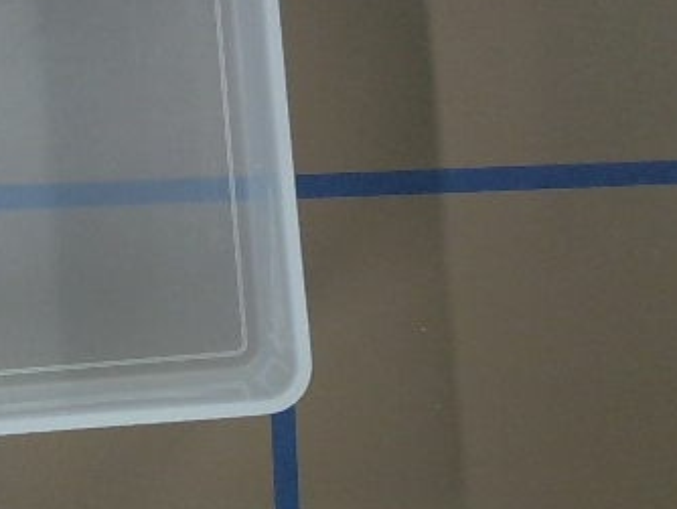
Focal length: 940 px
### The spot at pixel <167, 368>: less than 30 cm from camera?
nope

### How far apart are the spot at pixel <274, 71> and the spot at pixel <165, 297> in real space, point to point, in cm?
12.4 cm

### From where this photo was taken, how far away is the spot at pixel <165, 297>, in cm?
38.2 cm

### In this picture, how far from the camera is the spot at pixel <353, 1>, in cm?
40.3 cm

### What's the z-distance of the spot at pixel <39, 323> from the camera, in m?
0.374 m

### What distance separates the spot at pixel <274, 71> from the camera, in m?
0.295 m

